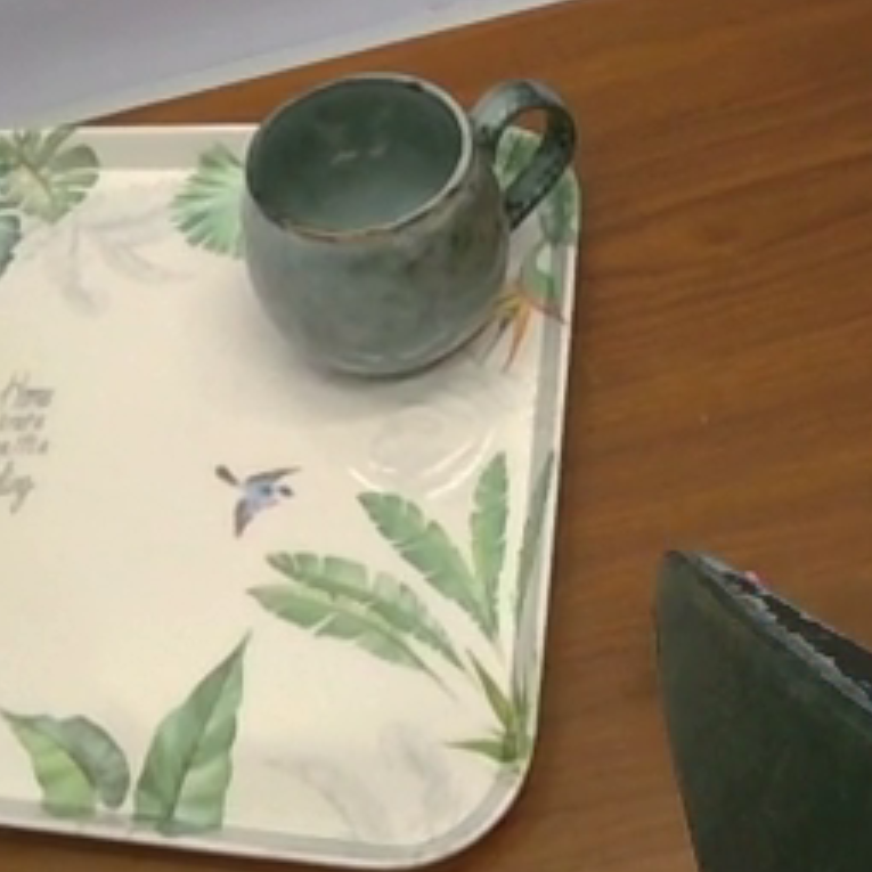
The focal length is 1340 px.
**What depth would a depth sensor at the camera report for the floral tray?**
Around 0.468 m

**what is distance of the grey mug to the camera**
Around 0.489 m

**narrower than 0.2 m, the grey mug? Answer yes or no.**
Yes

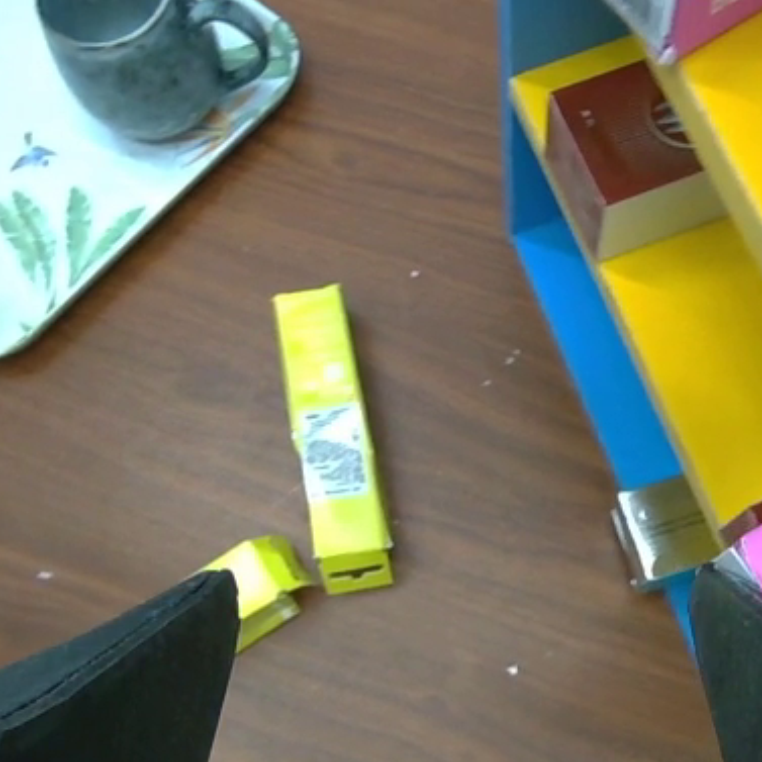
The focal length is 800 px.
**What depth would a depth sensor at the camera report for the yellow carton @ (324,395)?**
Around 0.442 m

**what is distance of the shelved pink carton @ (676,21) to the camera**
Around 0.181 m

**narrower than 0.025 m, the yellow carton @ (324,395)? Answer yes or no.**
No

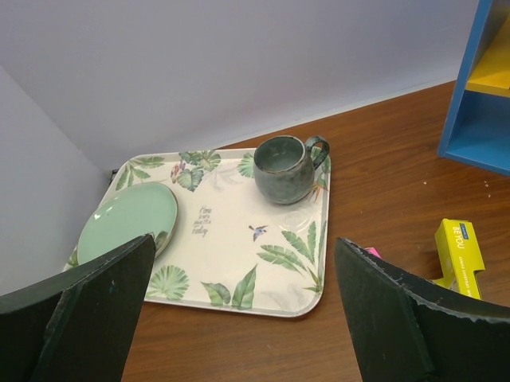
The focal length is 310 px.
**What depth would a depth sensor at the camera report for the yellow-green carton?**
Around 0.331 m

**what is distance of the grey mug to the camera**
Around 0.455 m

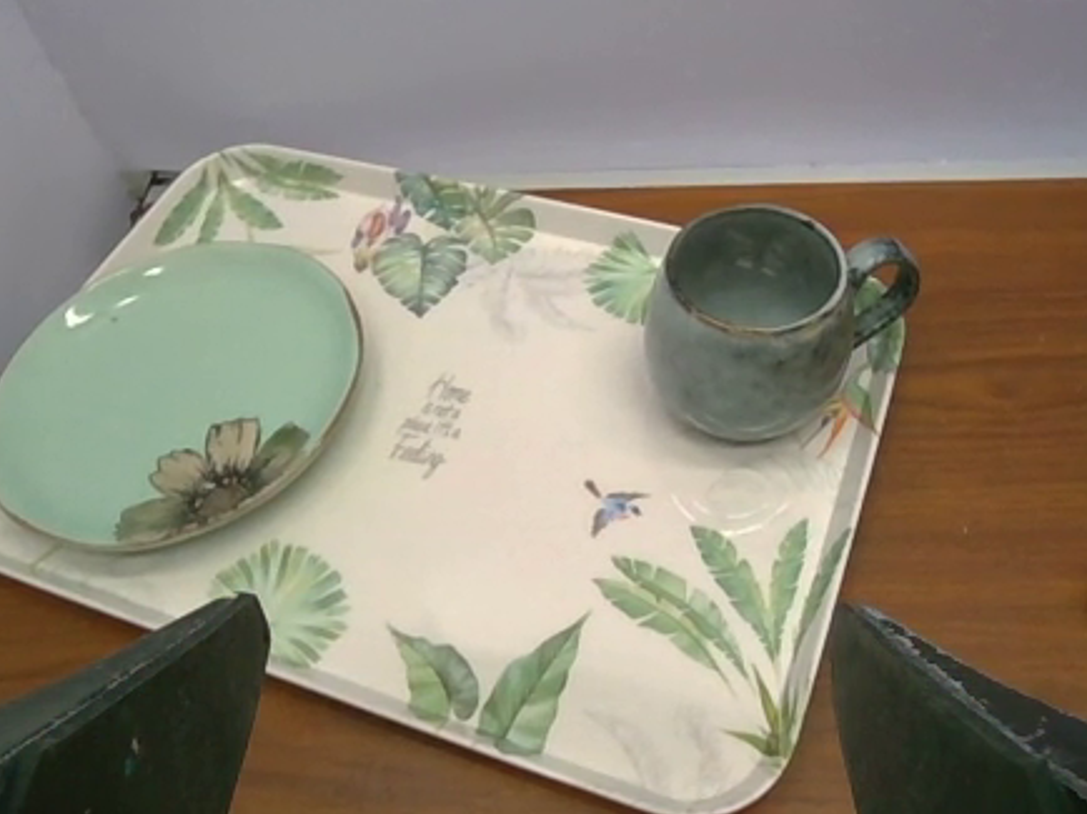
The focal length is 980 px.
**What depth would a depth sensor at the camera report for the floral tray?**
Around 0.449 m

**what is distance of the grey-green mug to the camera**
Around 0.417 m

